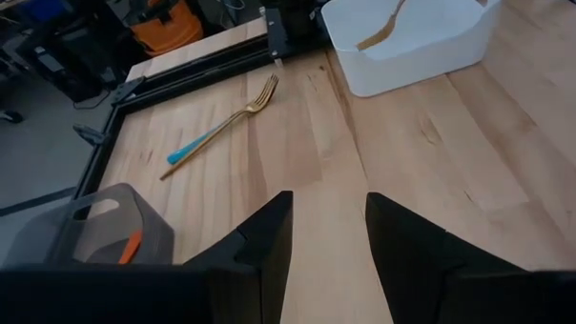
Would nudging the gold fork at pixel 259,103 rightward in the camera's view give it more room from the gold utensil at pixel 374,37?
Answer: no
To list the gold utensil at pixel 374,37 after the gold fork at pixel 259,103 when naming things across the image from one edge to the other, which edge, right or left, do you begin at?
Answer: left
